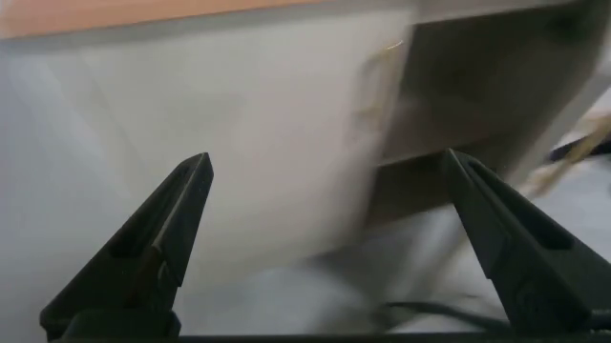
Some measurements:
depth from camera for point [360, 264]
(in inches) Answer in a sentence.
The distance from the camera to point [360, 264] is 37.8 in.
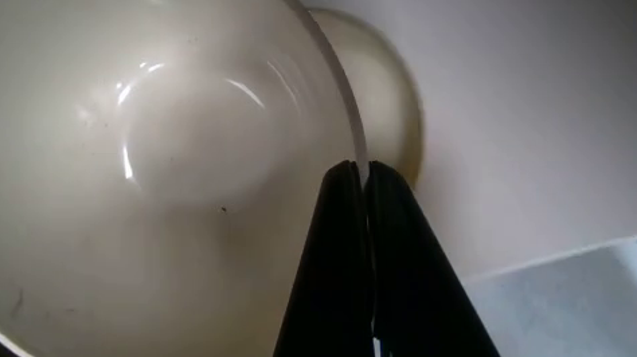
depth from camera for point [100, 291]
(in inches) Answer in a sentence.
The distance from the camera to point [100, 291] is 6.9 in.
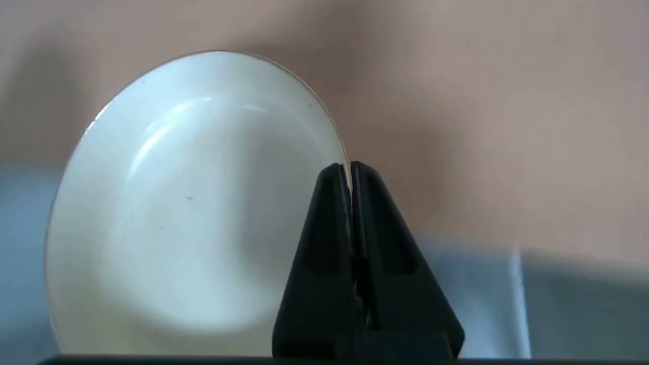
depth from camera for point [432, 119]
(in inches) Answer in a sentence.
The distance from the camera to point [432, 119] is 7.7 in.
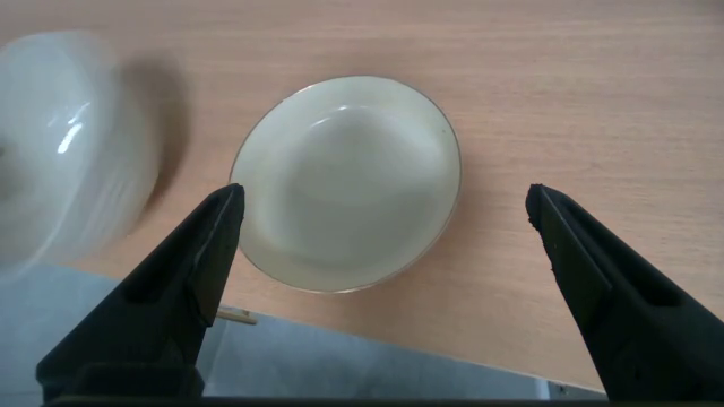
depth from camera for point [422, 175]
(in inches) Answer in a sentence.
The distance from the camera to point [422, 175] is 9.3 in.
